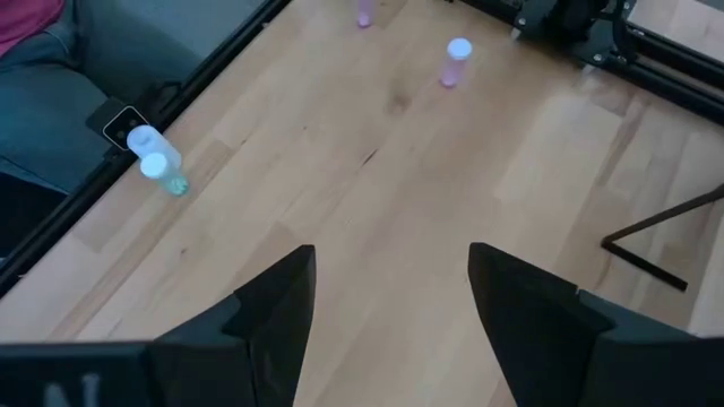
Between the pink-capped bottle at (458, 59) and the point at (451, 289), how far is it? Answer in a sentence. The distance of the point at (451, 289) from the pink-capped bottle at (458, 59) is about 26.4 cm.
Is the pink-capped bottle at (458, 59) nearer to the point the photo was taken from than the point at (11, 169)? Yep
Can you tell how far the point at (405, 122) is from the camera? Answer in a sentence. The estimated depth of the point at (405, 122) from the camera is 46.1 cm.
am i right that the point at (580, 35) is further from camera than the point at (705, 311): Yep
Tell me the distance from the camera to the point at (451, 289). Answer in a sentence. Seen from the camera, the point at (451, 289) lies at a depth of 39.0 cm.
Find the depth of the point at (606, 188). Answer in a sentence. Relative to the camera, the point at (606, 188) sits at a depth of 43.4 cm.
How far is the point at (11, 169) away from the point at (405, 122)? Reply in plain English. Straight-line distance, the point at (11, 169) to the point at (405, 122): 75.5 cm.
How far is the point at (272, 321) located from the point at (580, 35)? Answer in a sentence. The distance of the point at (272, 321) from the point at (580, 35) is about 56.0 cm.
